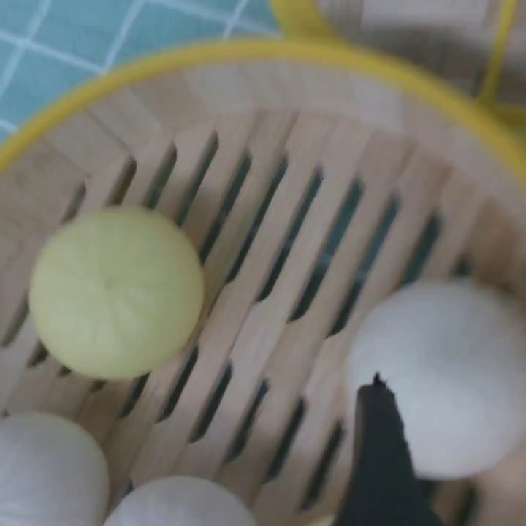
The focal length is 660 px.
**To centre the yellow bun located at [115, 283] in the next shot, should the wrist yaw right or left? Format: JSON**
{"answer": "left"}

**Which vertical edge of the picture, right or left, is nearest to the yellow bun? Format: JSON**
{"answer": "left"}

